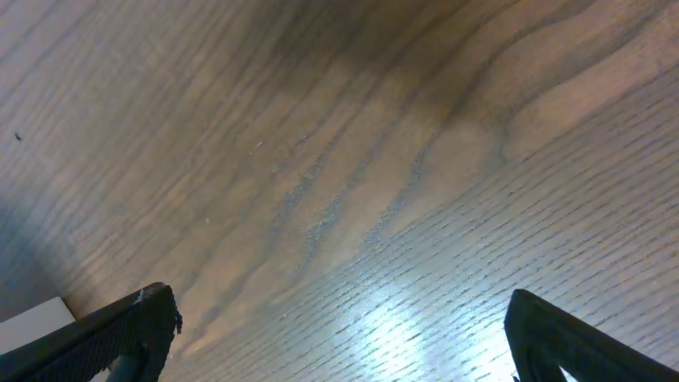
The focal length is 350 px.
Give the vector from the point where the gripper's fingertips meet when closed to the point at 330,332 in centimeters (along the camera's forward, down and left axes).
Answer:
(9.4, 4.4, 0.3)

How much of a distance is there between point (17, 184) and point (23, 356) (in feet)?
0.76

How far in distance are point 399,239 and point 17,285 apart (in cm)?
27.4

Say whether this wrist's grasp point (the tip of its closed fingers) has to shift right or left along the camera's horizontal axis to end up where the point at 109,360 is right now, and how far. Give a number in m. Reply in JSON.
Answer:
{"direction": "left", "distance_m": 0.049}

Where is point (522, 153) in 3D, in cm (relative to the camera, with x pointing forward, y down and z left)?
(14.9, -1.6, -8.1)

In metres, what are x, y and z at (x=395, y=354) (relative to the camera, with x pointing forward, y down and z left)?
(0.182, 0.088, -0.031)

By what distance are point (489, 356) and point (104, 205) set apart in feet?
0.77

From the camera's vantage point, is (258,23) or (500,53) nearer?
(500,53)

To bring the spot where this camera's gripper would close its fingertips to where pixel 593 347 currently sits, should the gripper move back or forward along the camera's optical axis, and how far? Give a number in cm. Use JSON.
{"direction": "back", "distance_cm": 3.3}

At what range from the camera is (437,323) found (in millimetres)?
173

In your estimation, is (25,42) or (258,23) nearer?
(258,23)

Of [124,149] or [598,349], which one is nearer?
[598,349]

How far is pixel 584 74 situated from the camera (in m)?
0.14

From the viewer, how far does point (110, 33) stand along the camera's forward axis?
0.618 ft

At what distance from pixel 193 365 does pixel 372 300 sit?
0.13 metres

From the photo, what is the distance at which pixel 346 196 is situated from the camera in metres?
0.17

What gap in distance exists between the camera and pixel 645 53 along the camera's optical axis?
0.13m

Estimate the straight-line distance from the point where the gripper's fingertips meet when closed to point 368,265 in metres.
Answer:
0.08

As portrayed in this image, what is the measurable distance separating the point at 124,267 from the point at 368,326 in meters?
0.16

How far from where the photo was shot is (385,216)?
17.0cm

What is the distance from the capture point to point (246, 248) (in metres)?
0.19

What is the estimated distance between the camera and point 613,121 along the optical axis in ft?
0.46

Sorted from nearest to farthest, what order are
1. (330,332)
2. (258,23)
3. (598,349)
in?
1. (598,349)
2. (258,23)
3. (330,332)

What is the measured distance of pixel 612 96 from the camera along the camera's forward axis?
13.7 centimetres

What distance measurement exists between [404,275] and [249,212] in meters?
0.09

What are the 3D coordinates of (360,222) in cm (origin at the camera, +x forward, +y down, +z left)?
(17.3, 1.6, -1.2)

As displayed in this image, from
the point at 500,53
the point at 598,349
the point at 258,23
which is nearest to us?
the point at 598,349
